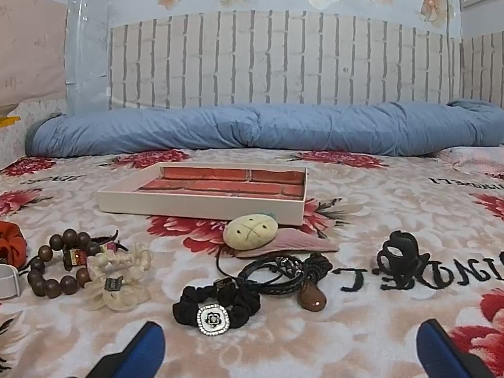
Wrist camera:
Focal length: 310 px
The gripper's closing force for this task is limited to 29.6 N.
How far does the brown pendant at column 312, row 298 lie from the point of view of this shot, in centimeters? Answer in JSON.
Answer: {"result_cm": 25.9}
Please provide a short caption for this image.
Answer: Assorted hair accessories and jewellery are laid out on a floral bedspread.
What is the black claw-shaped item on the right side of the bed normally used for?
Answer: It is normally used for holding hair in place.
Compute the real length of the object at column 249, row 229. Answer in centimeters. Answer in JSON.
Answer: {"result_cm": 6.1}
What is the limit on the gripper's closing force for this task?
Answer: 29.6 N
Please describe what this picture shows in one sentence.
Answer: Hair accessories, a beaded bracelet, a cord with a brown pendant and a shallow white box lie on a floral bedspread, with a long blue roll of fabric behind them.
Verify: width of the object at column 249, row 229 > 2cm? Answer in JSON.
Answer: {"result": true}
